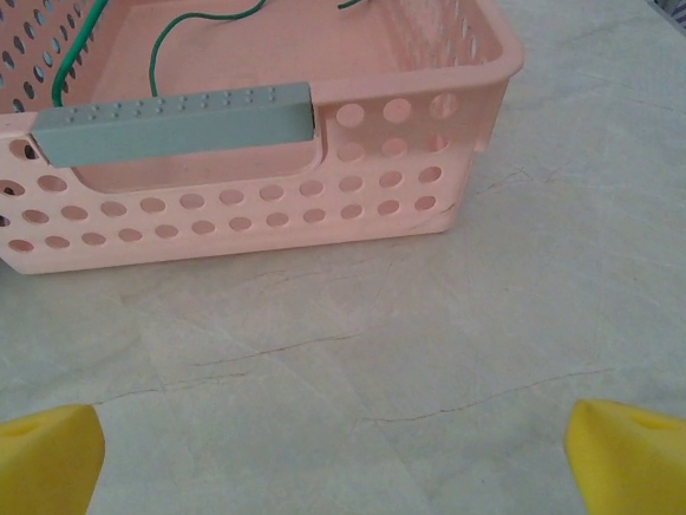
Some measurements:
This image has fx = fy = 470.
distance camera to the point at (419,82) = 132 mm
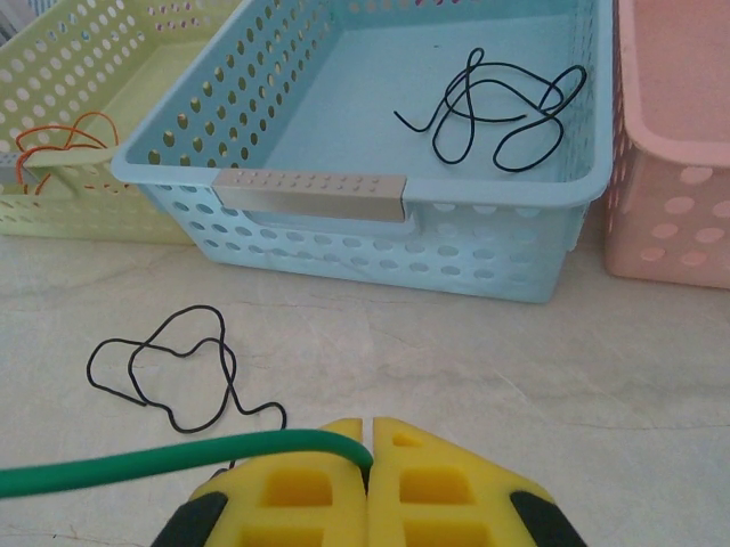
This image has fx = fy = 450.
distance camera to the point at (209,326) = 245 mm
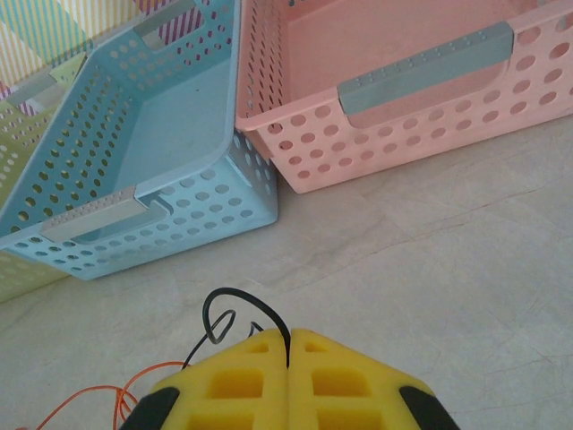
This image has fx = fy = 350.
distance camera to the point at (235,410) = 59 mm
